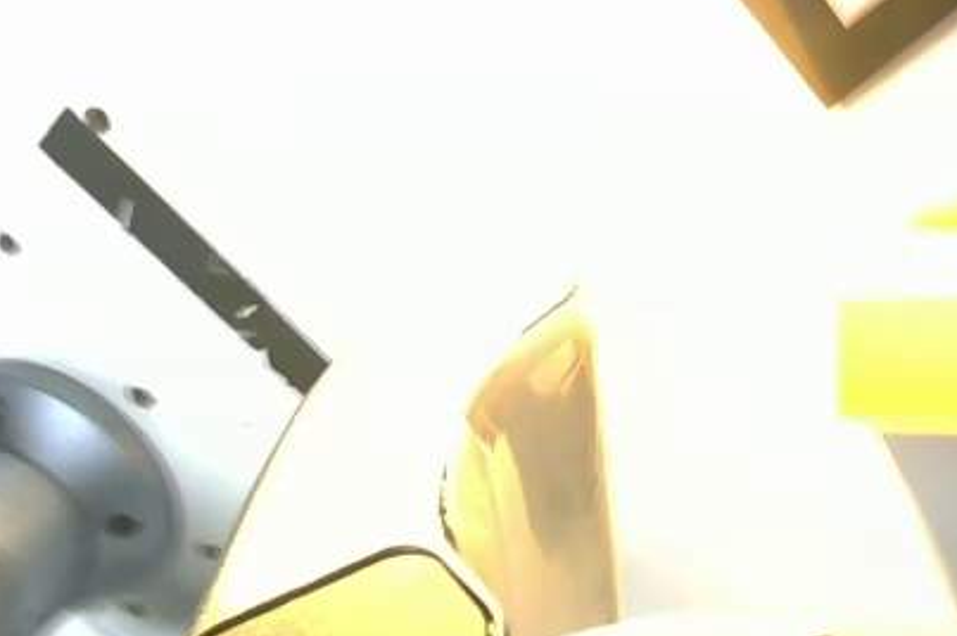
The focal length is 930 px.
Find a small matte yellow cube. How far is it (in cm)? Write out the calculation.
Pixel: (922, 340)
Edge pixels: (924, 231), (924, 433)
Size in the image = 433 − 231 = 202 px
Real size ≈ 5.2 cm
Depth = focal length × real size ÷ size in the image = 930 × 5.2 ÷ 202 = 23.9 cm
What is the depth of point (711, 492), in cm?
30.0
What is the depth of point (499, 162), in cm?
26.2
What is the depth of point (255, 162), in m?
0.278
